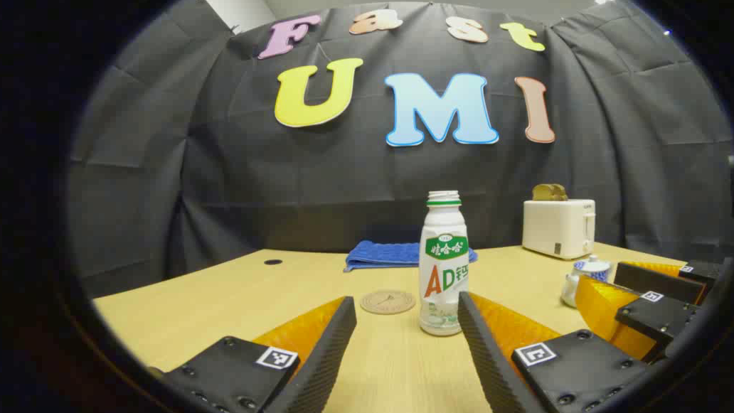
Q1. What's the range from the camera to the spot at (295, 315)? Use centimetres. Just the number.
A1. 33.7

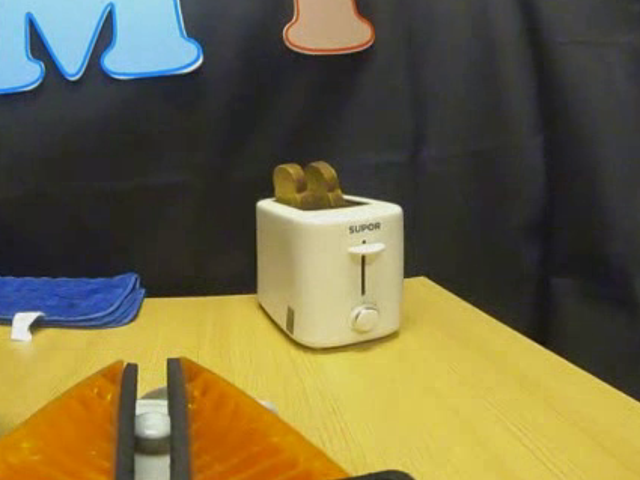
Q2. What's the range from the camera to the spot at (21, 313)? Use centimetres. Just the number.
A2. 49.5

